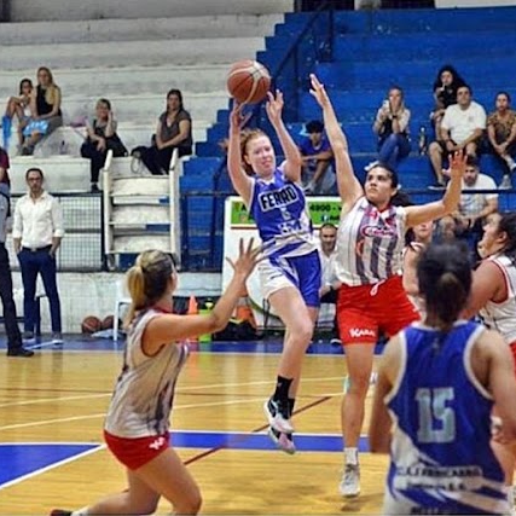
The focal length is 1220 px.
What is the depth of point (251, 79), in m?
7.97
